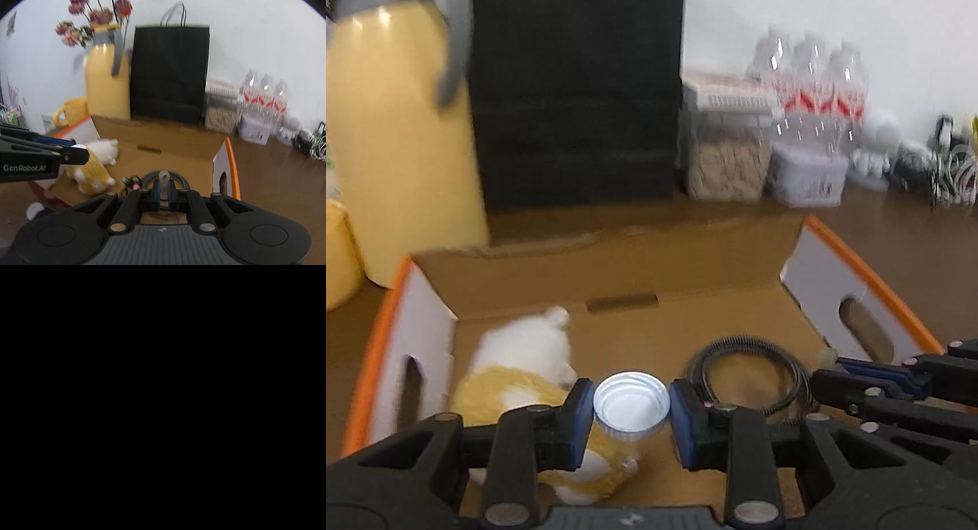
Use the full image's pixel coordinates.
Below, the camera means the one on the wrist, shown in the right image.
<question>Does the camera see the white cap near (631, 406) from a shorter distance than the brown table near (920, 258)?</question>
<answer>Yes</answer>
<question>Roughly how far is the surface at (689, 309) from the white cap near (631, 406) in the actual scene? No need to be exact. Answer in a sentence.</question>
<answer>The surface at (689, 309) and the white cap near (631, 406) sit about 9 inches from each other.</answer>
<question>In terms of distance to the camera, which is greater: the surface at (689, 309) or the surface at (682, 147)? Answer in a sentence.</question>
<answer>Between the surface at (682, 147) and the surface at (689, 309), the one that lies farther from the camera is the surface at (682, 147).</answer>
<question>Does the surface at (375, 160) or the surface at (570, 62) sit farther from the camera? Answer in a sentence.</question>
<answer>For the surface at (375, 160) versus the surface at (570, 62), the deeper object is the surface at (570, 62).</answer>
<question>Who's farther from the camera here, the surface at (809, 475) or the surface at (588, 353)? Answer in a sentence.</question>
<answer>Of the surface at (809, 475) and the surface at (588, 353), the more distant from the viewpoint is the surface at (588, 353).</answer>
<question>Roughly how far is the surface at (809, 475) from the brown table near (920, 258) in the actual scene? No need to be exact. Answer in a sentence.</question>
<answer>Between the surface at (809, 475) and the brown table near (920, 258), the distance is 19 inches.</answer>
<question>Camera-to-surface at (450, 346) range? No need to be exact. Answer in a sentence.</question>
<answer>The image puts the surface at (450, 346) at a depth of 11 inches.</answer>
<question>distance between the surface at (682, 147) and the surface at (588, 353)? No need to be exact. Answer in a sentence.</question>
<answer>The straight-line distance between the surface at (682, 147) and the surface at (588, 353) is 12 inches.</answer>
